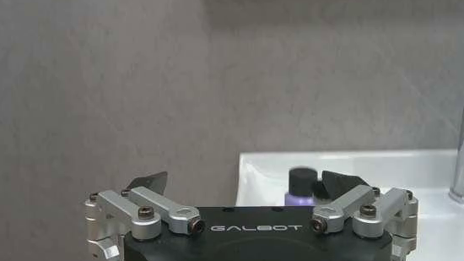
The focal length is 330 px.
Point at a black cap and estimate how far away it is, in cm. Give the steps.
Position in the image: (300, 186)
Edges: (302, 197), (303, 166)
Size in pixels = √((303 - 302)² + (197 - 166)²) = 31 px
Physical size ≈ 3.7 cm
Depth = focal length · physical size / size in pixels = 330 · 3.7 / 31 = 39.4 cm
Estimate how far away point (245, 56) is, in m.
0.638
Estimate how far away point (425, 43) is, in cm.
60.6
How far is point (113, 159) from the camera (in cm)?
69.2
